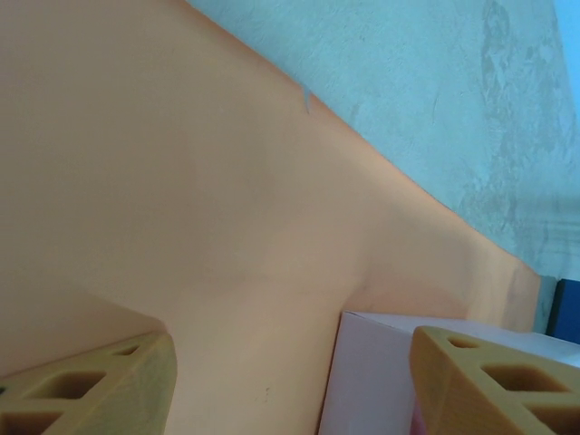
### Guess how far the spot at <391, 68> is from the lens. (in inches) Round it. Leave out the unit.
7

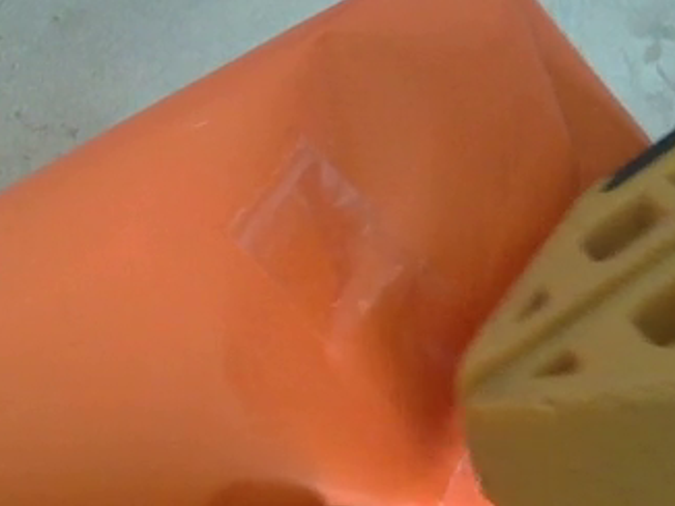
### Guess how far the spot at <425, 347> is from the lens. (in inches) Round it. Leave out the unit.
4

